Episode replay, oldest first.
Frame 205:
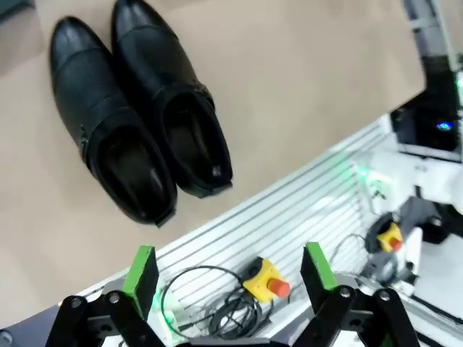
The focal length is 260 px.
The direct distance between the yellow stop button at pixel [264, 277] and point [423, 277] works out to 2961 mm.
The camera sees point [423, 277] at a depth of 2315 mm.
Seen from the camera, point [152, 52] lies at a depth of 250 mm.
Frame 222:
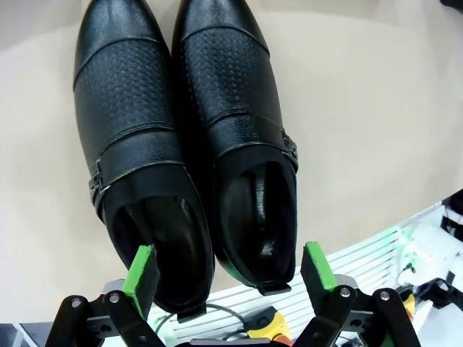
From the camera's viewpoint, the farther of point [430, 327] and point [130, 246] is point [430, 327].
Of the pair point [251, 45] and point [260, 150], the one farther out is point [251, 45].
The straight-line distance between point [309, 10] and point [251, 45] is 113 mm.
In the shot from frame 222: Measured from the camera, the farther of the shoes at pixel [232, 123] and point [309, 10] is point [309, 10].
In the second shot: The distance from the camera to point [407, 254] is 579 mm.
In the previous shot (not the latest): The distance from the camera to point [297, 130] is 421 mm.
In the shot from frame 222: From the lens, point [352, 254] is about 542 mm away.
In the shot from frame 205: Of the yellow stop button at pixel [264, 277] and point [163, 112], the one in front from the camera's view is point [163, 112].
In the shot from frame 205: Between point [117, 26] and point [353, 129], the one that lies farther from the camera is point [353, 129].
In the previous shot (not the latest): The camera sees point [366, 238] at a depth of 779 mm.
